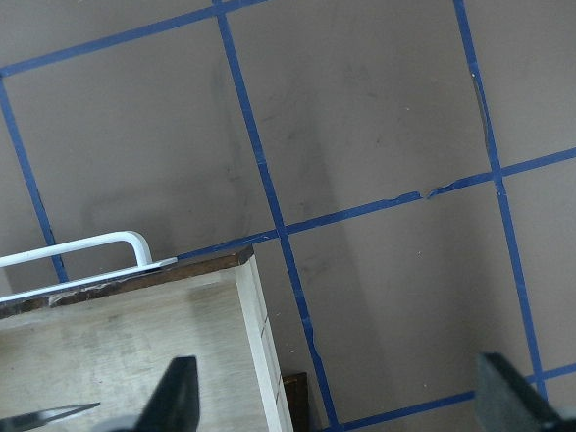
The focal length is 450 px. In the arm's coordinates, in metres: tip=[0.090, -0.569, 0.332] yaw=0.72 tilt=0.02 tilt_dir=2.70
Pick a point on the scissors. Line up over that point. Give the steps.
Scissors: pixel (45, 414)
Where the gripper would land: (314, 229)
Error right in the picture ≈ -0.184 m
Error up in the picture ≈ -0.094 m
Picture right, in the arm's axes = (cos(yaw), sin(yaw)) = (cos(0.72), sin(0.72)) = (0.752, 0.659)
Picture up, in the arm's axes = (-sin(yaw), cos(yaw)) = (-0.659, 0.752)
Move = error right * picture right + error up * picture up = -0.184 * (0.752, 0.659) + (-0.094) * (-0.659, 0.752) = (-0.076, -0.192) m
Goal = tip + move = (0.090, -0.569) + (-0.076, -0.192) = (0.014, -0.761) m
Length of the move = sqrt((-0.076)^2 + (-0.192)^2) = 0.206 m
Already lined up (within 0.02 m)? 0.206 >= 0.02, so no
